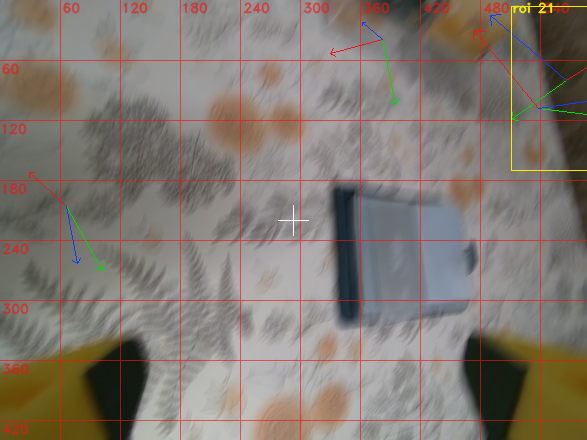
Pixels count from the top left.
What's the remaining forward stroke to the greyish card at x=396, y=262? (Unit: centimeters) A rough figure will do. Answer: approx. 17 cm
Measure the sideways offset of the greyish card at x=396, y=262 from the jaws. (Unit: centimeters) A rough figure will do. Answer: 8 cm right
